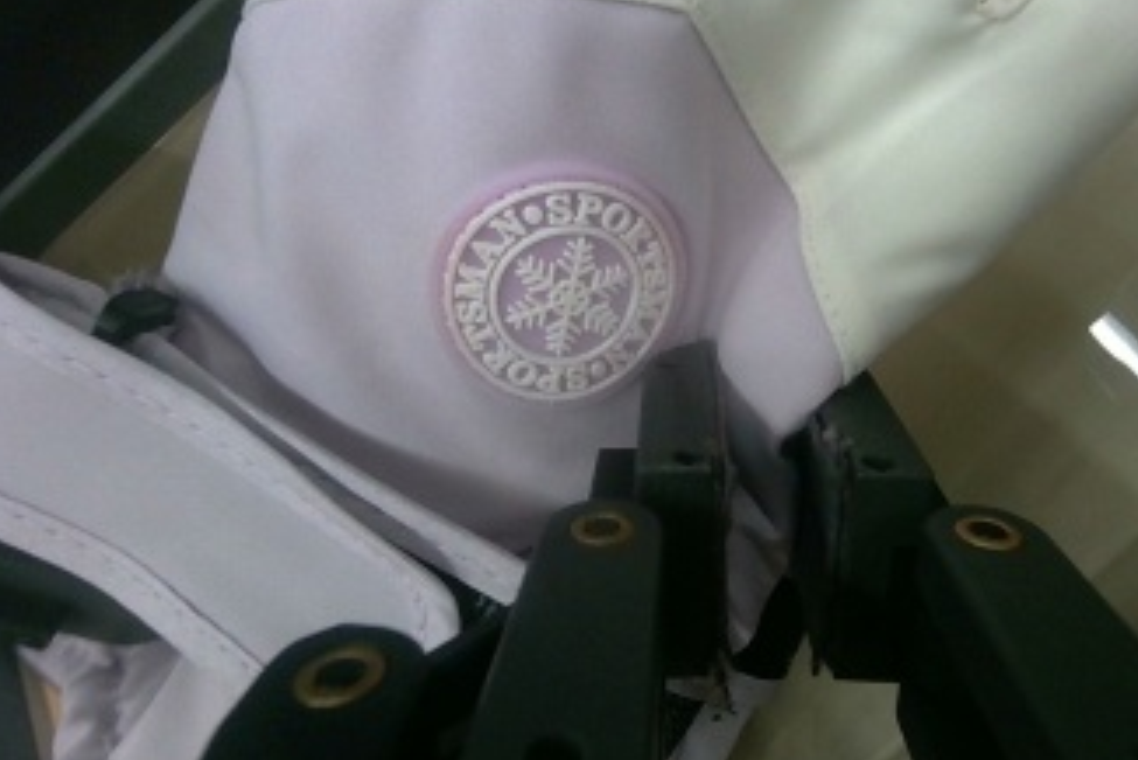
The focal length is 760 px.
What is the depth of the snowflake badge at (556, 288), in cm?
8.9
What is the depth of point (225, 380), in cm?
9.0
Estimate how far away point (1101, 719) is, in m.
0.049
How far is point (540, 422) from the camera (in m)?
0.093
